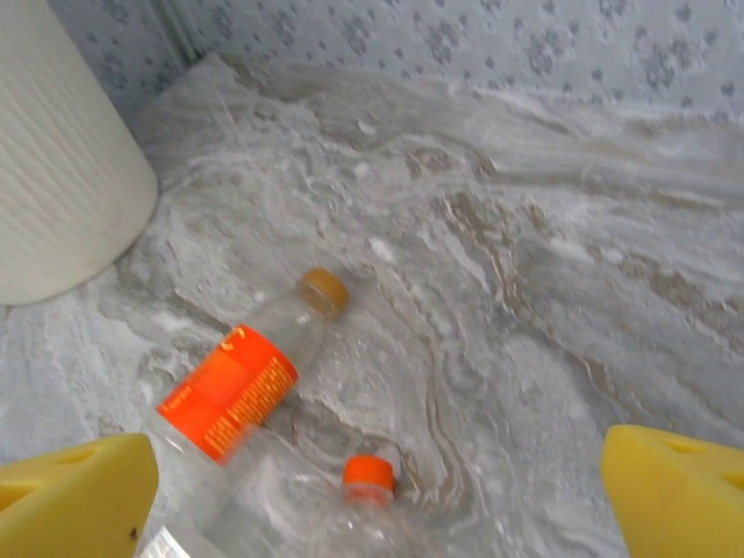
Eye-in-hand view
### If you convert top-origin pixel y to y-up coordinates using y' = height - y, which has the smaller y', the tan cap at column 227, row 390 or the orange-red cap at column 369, row 474?
the orange-red cap

### In standard image pixel coordinates, would the check x(the orange-red cap at column 369, row 474) < x(the tan cap at column 227, row 390) pass?
no

### To widen the gap between the orange-red cap at column 369, row 474 and the tan cap at column 227, row 390 by nudging only the tan cap at column 227, row 390, which side of the tan cap at column 227, row 390 do you touch, left or right, in the camera's view?
right

